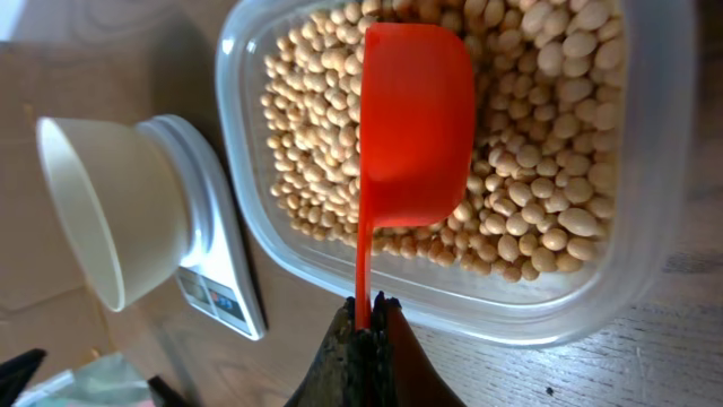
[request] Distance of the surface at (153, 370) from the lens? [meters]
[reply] 0.767
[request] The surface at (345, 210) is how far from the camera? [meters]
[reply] 0.157
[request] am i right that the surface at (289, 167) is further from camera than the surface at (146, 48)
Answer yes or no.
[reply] No.
